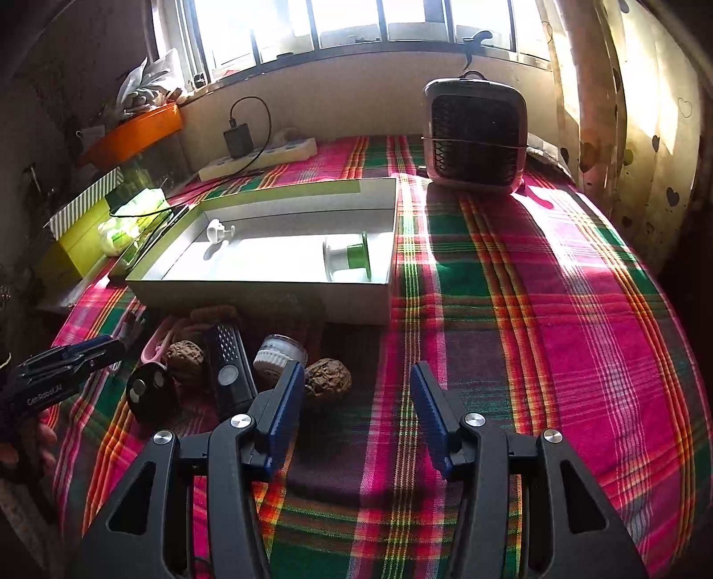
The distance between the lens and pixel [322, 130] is 52.2 centimetres.
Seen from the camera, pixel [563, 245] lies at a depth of 20.4 centimetres.
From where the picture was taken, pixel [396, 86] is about 43.1 centimetres away.
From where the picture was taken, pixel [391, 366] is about 15.1 centimetres away.
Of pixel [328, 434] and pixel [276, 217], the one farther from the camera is pixel [276, 217].
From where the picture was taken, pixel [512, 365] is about 13.8 centimetres away.
